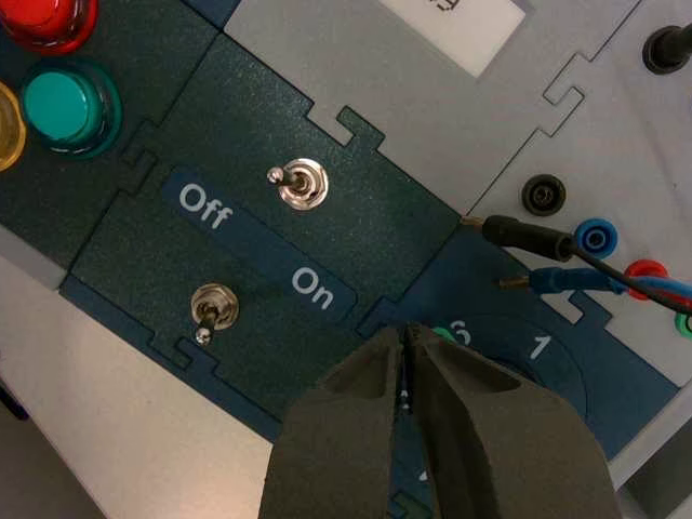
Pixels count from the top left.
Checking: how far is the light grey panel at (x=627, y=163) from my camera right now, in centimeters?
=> 14.2 cm
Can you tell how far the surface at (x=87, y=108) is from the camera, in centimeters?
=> 14.9 cm
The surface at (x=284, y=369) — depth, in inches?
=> 6.6 in
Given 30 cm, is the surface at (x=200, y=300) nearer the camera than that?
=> yes
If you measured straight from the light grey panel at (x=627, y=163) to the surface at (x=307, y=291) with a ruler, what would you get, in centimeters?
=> 11.4 cm
